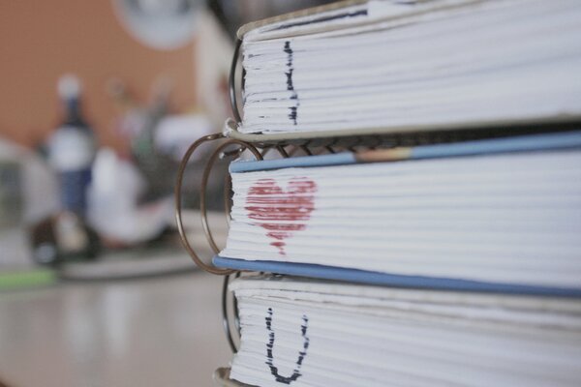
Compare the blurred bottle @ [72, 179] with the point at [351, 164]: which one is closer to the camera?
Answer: point at [351, 164]
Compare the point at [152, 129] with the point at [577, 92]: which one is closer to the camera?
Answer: point at [577, 92]
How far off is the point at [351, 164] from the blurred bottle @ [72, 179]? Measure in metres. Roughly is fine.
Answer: 0.70
